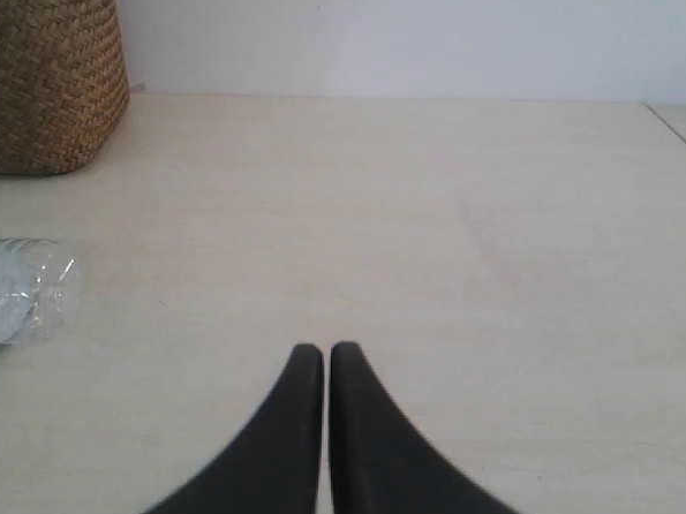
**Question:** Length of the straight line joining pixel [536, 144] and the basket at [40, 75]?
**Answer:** 456 mm

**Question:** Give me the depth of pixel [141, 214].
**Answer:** 463 mm

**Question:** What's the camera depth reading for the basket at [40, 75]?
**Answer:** 443 mm

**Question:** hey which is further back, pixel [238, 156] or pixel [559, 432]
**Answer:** pixel [238, 156]

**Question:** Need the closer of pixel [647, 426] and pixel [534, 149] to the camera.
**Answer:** pixel [647, 426]

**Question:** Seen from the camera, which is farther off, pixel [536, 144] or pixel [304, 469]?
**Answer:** pixel [536, 144]

